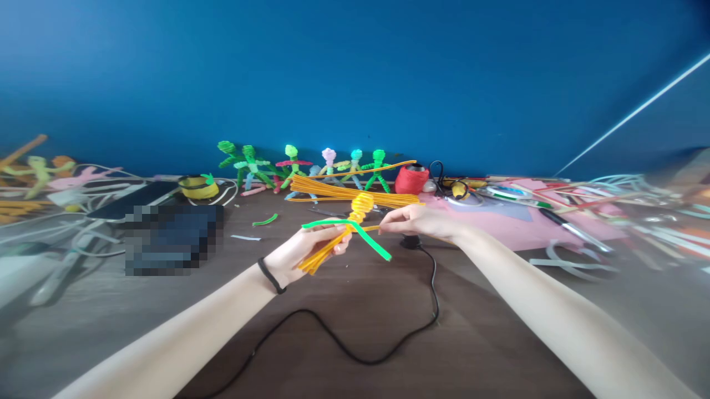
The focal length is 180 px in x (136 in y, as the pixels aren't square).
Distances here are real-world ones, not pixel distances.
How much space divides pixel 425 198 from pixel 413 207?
0.615ft

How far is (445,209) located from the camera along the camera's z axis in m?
0.40

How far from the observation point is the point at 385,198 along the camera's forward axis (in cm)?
41.8

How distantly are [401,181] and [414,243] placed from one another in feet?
0.65

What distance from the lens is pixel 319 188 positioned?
41.0 centimetres

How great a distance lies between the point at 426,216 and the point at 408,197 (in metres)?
0.17

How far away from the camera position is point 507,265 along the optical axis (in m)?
0.20

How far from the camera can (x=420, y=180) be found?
0.40 meters

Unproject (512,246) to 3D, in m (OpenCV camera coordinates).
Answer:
(0.300, 0.111, 0.325)

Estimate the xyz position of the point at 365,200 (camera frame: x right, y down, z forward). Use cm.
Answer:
(2.0, -0.1, 21.5)

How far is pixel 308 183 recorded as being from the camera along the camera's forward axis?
1.341ft

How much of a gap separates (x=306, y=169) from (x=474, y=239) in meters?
0.37

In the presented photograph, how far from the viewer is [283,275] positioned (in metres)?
0.19

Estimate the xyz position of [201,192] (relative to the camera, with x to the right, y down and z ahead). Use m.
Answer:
(-0.306, -0.024, 0.368)

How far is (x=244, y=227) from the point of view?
1.092ft

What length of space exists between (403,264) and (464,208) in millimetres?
242

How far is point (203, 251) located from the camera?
0.28 meters

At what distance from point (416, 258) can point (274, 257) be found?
215 millimetres
